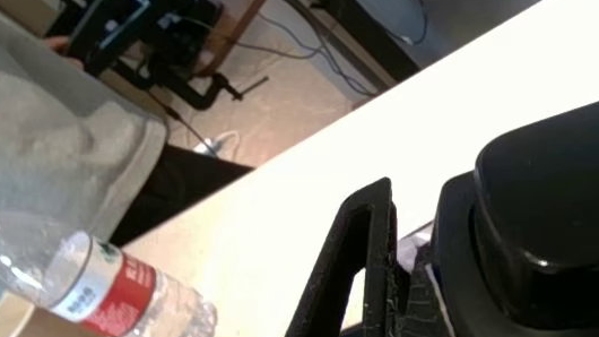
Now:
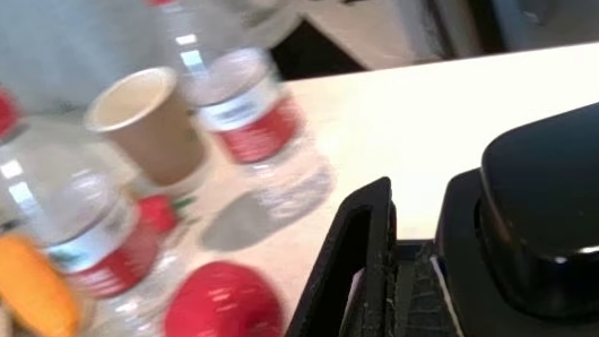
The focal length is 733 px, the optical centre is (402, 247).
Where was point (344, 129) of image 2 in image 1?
[217, 254]
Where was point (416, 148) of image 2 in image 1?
[276, 252]
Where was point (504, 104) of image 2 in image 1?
[339, 177]
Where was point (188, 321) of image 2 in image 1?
out of view
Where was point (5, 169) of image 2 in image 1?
out of view
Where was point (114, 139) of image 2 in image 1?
out of view
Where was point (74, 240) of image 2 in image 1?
out of view
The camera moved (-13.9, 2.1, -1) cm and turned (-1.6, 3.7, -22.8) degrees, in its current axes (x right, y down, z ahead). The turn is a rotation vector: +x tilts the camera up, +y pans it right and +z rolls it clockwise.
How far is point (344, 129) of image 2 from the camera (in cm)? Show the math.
Same point in image 1: (217, 254)
Lens distortion: small
With the camera's turn undone = (217, 254) rotated by (1.6, -3.7, 22.8) degrees = (183, 151)
Shift in x = 183 - 344 = -161 px
Pixels from centre = 183 - 402 = -219 px
Depth = (focal length · move right - pixels from centre · move ahead) / shift = (733 · (-13.9) - (-219) · (-1)) / (-161) = (-10188.7 - 219) / (-161) = -10407.7 / (-161) = 64.6 cm
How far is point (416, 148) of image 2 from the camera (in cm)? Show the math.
Same point in image 1: (276, 252)
Lens distortion: small
With the camera's turn undone = (276, 252) rotated by (1.6, -3.7, 22.8) degrees = (240, 173)
Shift in x = 240 - 416 = -176 px
Pixels from centre = 240 - 402 = -162 px
Depth = (focal length · move right - pixels from centre · move ahead) / shift = (733 · (-13.9) - (-162) · (-1)) / (-176) = (-10188.7 - 162) / (-176) = -10350.7 / (-176) = 58.8 cm
